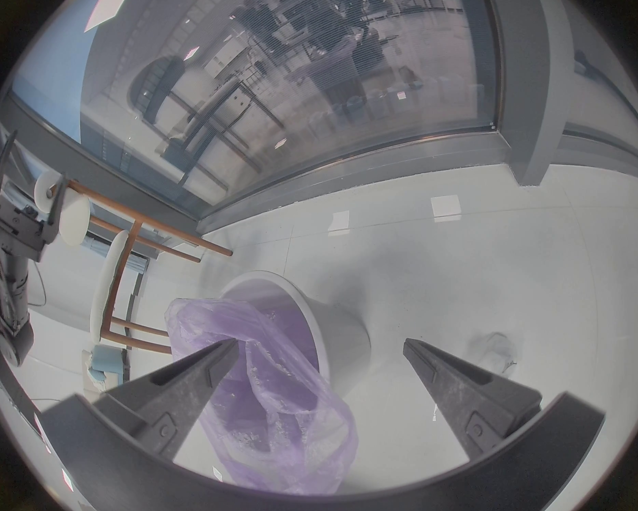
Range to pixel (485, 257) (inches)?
10.5 in
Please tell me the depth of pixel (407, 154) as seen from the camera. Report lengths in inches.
15.3 in
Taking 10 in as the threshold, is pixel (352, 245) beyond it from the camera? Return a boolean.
True
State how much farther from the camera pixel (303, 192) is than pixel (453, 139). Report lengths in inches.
9.2 in
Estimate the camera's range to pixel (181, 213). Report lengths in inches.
34.0 in
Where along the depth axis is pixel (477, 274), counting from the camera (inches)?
10.5 in
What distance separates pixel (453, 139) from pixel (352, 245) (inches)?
15.1 in
